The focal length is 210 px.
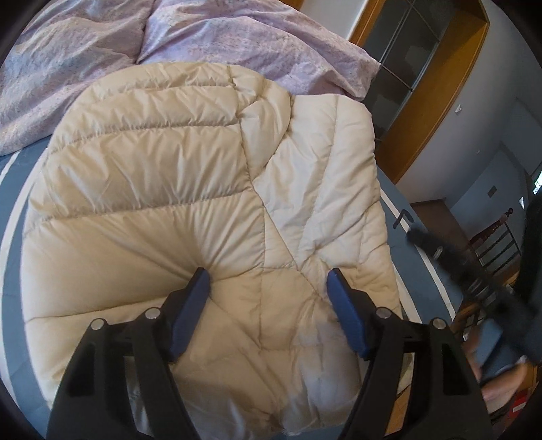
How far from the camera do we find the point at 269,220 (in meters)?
0.125

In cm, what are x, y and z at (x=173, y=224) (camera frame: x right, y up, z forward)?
(-5.0, -0.2, 10.0)

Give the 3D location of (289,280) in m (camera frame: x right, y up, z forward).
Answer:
(0.011, -0.034, 0.113)

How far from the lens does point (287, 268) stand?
0.120m

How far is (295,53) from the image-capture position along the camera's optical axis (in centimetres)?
29.9

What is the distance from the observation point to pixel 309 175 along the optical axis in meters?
0.120

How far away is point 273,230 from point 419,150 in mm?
1503

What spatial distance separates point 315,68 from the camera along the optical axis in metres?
0.321

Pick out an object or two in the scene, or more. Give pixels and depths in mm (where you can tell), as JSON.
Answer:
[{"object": "cream puffer jacket", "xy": [189, 202], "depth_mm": 107}, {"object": "lilac duvet", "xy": [236, 37]}]

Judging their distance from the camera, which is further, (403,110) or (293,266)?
(403,110)

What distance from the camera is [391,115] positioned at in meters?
1.181

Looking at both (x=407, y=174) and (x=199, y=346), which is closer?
(x=199, y=346)

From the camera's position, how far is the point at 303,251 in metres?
0.121

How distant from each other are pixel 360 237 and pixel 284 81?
352 millimetres

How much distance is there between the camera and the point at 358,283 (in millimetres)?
109

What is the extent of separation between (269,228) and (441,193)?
10.483ft

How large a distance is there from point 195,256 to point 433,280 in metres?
0.380

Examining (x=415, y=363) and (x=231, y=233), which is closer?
(x=415, y=363)
